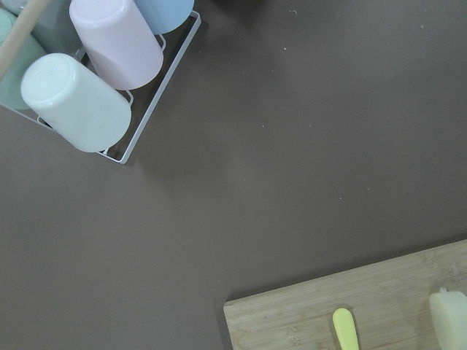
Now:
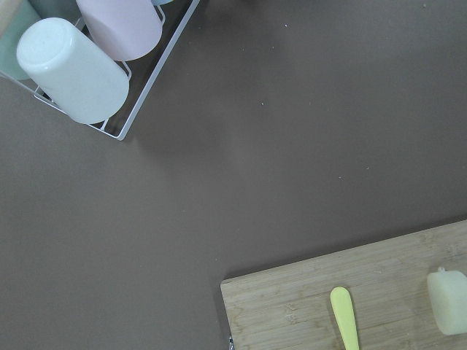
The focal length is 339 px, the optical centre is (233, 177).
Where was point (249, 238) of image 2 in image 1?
[251, 260]
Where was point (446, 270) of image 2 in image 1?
[447, 290]
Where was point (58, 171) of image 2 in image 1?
[62, 195]
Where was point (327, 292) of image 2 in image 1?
[330, 313]
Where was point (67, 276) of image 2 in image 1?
[72, 300]
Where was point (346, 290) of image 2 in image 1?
[349, 311]
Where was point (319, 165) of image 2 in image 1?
[320, 185]
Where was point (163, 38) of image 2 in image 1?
[163, 63]
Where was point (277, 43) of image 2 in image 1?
[276, 66]
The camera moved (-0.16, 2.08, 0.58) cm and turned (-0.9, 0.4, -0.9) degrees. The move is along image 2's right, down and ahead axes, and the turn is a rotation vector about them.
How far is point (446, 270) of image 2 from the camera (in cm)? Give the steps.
Same point in image 1: (447, 290)
Lens distortion: small
With the camera's turn undone = (447, 290) rotated by (0.9, -0.4, 0.9) degrees = (441, 287)
Shift in y = 287 - 270 = 17 px
Pixels from centre = 287 - 177 = 110 px
Depth = (focal length * move down - pixels from centre * move ahead) / shift = (339 * 2.08 - 110 * 0.58) / 17 = (705.12 - 63.8) / 17 = 641.32 / 17 = 37.7 cm
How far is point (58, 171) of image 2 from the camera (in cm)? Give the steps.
Same point in image 1: (62, 195)
Lens distortion: small
With the camera's turn undone = (62, 195) rotated by (0.9, -0.4, 0.9) degrees = (59, 187)
Shift in y = 187 - 171 = 16 px
Pixels from centre = 187 - 177 = 10 px
Depth = (focal length * move down - pixels from centre * move ahead) / shift = (339 * 2.08 - 10 * 0.58) / 16 = (705.12 - 5.8) / 16 = 699.32 / 16 = 43.7 cm
